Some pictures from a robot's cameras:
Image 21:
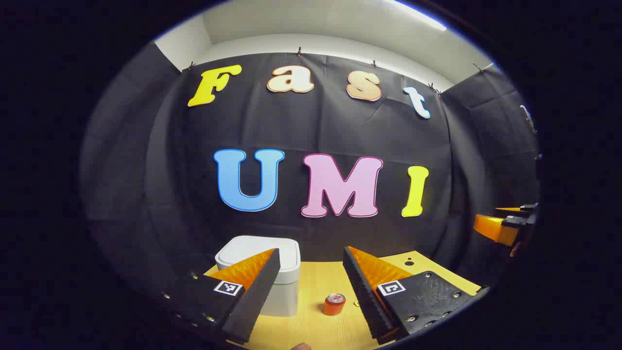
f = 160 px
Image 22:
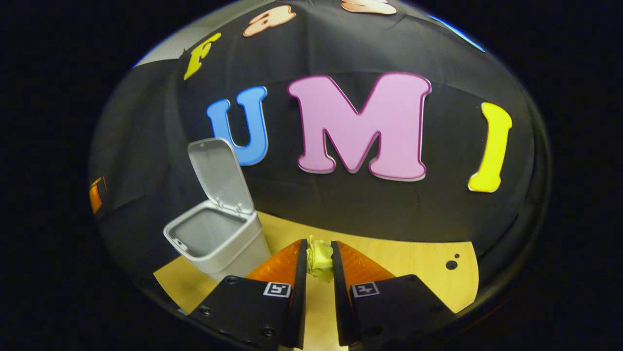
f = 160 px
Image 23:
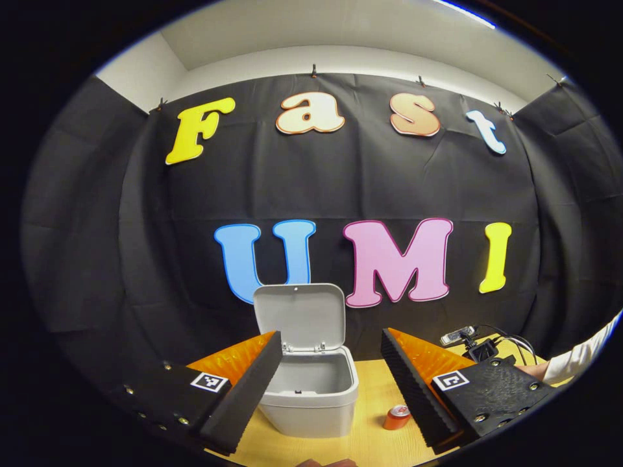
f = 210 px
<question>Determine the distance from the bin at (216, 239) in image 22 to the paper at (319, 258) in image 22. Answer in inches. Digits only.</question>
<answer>17.7</answer>
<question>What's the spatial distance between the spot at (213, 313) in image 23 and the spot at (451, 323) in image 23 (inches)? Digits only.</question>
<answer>35.8</answer>
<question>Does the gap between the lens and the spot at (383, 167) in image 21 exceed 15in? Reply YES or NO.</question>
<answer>YES.</answer>
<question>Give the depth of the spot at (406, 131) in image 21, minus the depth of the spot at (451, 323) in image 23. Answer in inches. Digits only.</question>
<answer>3.7</answer>
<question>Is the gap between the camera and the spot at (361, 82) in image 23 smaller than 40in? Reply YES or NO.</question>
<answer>YES.</answer>
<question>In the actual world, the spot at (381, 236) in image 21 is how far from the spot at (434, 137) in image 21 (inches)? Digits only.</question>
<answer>28.2</answer>
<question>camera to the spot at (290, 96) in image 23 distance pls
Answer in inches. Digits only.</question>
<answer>25.5</answer>
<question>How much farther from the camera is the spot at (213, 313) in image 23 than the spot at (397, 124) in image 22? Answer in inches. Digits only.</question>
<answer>15.2</answer>
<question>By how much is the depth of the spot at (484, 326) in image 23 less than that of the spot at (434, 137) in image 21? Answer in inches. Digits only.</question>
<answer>4.7</answer>
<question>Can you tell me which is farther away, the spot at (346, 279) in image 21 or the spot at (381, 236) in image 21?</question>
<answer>spot at (381, 236) in image 21</answer>
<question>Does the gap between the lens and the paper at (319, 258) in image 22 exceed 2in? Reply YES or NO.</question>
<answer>YES.</answer>
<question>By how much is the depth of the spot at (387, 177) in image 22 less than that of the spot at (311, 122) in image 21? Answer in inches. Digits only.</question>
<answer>11.5</answer>
